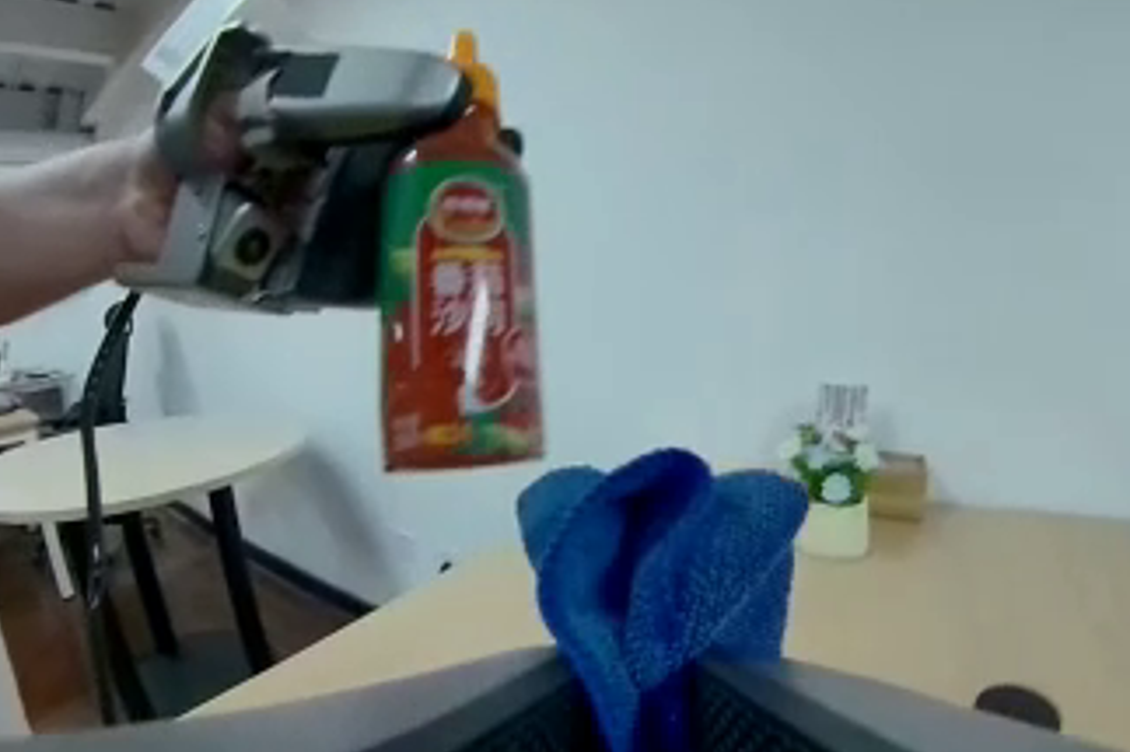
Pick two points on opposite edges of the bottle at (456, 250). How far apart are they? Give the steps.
Real span ≈ 4.8 cm
Opposite edges: (382, 255), (529, 246)
Span in the image = √((529 - 382)² + (255 - 246)²) = 147 px
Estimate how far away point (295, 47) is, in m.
0.17
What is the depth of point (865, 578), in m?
0.63
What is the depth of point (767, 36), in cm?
87.2
